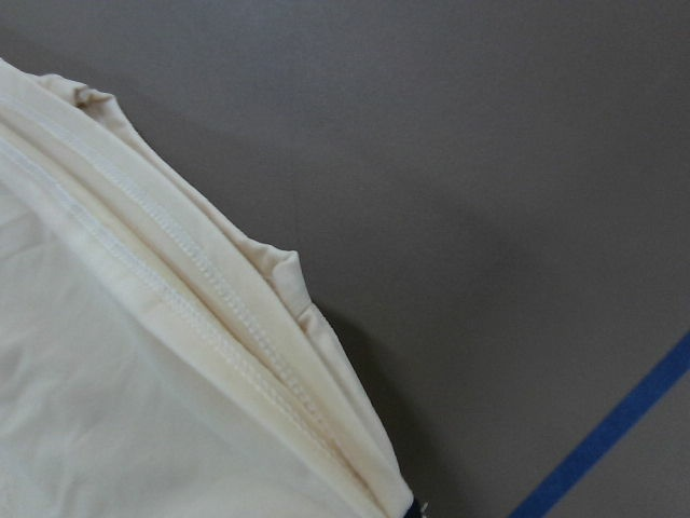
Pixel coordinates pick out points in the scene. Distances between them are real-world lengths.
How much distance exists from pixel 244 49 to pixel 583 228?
0.187 meters

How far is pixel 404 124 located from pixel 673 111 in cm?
11.4

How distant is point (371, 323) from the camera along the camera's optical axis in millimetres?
240

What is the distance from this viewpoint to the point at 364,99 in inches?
9.52

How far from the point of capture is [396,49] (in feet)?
0.783

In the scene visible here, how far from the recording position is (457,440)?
0.757ft

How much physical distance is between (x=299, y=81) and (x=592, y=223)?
154 millimetres

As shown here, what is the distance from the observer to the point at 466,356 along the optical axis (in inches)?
9.04

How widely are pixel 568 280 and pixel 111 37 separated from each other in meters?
0.268

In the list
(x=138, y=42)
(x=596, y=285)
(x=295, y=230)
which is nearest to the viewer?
(x=596, y=285)

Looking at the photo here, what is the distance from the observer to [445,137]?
233 millimetres

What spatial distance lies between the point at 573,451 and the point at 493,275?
0.277 feet

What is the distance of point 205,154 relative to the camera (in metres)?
0.260

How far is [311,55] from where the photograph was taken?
0.815 feet

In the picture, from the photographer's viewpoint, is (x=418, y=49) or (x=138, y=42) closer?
(x=418, y=49)

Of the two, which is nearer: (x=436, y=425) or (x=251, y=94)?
(x=436, y=425)

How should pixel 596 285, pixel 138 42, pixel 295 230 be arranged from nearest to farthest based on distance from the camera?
pixel 596 285
pixel 295 230
pixel 138 42

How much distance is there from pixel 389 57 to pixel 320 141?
2.03 inches

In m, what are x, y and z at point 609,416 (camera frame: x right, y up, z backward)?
(0.114, -0.069, -0.216)

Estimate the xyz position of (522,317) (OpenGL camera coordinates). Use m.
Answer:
(0.079, -0.027, -0.224)

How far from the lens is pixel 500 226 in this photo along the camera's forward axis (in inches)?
8.94

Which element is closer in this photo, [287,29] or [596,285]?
[596,285]

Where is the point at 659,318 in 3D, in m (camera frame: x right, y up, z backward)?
(0.133, -0.026, -0.212)
